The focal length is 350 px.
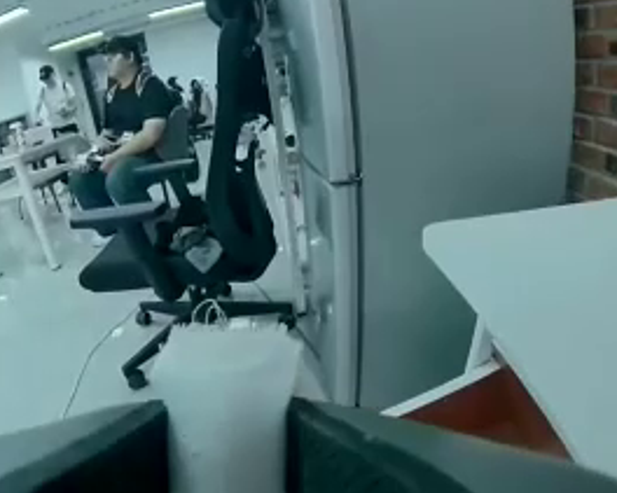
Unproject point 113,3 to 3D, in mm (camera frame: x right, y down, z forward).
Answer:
(-2090, -2803, 3086)

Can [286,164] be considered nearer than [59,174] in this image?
Yes

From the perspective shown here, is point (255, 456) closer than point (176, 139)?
Yes

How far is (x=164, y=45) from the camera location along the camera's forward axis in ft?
11.53

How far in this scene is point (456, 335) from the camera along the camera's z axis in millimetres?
843

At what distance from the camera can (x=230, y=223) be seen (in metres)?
0.87

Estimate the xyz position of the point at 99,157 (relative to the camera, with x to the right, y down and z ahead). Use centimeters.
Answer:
(-119.4, -52.2, 176.3)

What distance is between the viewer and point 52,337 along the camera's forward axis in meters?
1.26

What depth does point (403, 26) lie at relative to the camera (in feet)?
1.74

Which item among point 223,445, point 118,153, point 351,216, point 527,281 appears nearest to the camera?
point 223,445

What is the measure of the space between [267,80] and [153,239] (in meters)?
0.58

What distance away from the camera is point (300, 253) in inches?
49.54

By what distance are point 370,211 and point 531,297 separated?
462mm

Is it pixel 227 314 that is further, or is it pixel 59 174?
pixel 59 174

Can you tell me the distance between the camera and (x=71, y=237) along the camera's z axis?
7.466ft

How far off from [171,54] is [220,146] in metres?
3.71

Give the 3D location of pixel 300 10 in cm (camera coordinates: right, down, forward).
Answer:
(0.1, -43.5, 58.4)

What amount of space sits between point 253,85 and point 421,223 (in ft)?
2.14

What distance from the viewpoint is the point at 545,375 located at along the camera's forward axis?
0.16 metres

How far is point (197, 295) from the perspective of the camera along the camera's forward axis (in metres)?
1.15

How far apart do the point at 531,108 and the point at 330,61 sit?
1.343ft

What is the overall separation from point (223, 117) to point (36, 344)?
1.32 m

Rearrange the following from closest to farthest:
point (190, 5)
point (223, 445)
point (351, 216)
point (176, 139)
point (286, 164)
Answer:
point (223, 445) → point (351, 216) → point (286, 164) → point (176, 139) → point (190, 5)
